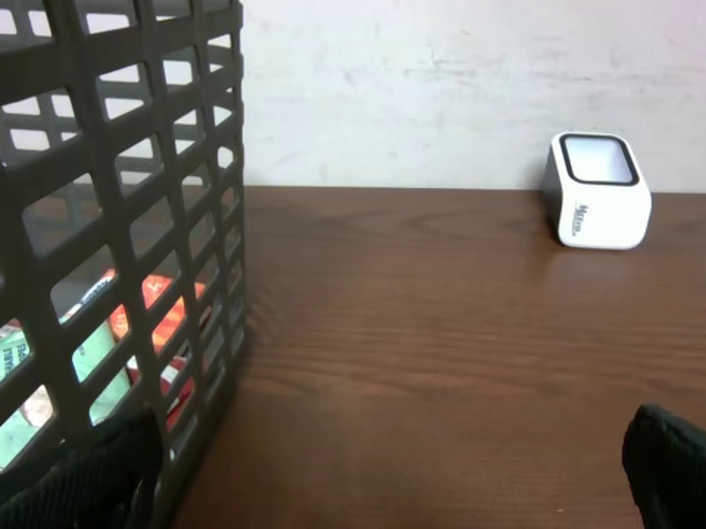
For the log: distance between the spot at (x=655, y=309) and the spot at (x=466, y=197)?
[A] 53 cm
[B] 26 cm
[B]
Estimate the distance between the camera and the spot at (x=469, y=312).
[A] 137 cm
[B] 90 cm
[C] 59 cm
[D] 39 cm
[D]
What's the z-distance of the spot at (x=655, y=309) from the camera?
[A] 409 cm
[B] 186 cm
[C] 85 cm
[D] 39 cm
[D]
